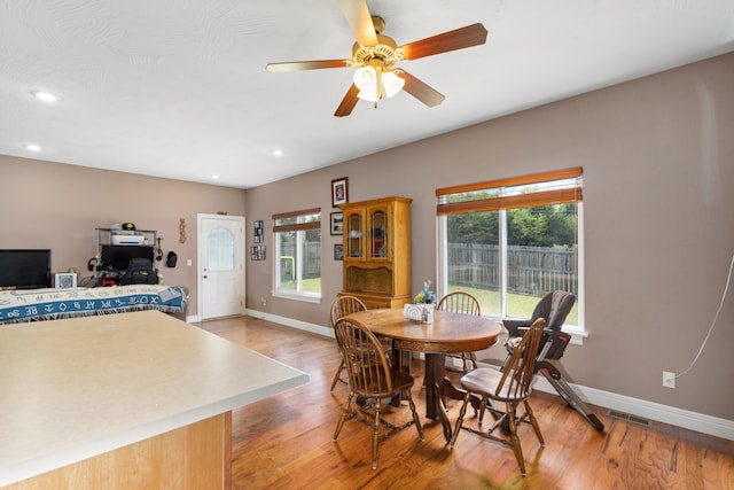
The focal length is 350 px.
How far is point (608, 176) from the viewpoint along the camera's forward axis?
2842mm

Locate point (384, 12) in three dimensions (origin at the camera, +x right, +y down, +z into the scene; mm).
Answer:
(99, -1299, 1939)

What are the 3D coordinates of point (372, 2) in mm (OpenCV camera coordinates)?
(28, -1303, 1871)

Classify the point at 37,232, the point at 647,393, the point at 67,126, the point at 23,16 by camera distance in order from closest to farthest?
the point at 23,16 → the point at 647,393 → the point at 67,126 → the point at 37,232

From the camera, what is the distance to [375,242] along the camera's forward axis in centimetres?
418

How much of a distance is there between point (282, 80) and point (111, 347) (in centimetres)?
218

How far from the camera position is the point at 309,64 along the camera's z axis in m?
1.95

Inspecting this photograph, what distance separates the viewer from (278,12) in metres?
1.94

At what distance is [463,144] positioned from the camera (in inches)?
147

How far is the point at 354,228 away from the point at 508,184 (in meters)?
1.91

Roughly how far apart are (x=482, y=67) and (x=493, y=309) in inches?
89.6

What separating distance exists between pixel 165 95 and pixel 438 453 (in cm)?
343

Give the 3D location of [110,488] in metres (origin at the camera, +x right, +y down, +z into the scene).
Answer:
(-0.61, 0.58, 0.83)

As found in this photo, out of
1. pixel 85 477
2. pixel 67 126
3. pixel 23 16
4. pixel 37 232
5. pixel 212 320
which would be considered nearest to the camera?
pixel 85 477

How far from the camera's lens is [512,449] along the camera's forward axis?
7.24ft

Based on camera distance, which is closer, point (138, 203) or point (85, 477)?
point (85, 477)

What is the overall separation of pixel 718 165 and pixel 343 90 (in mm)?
2769

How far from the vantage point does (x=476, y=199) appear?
365 centimetres

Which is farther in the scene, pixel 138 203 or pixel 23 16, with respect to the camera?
pixel 138 203

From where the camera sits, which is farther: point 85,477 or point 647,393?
point 647,393

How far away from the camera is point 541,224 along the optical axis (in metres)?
3.26

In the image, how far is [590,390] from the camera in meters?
2.90

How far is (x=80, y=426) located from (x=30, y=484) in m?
0.17
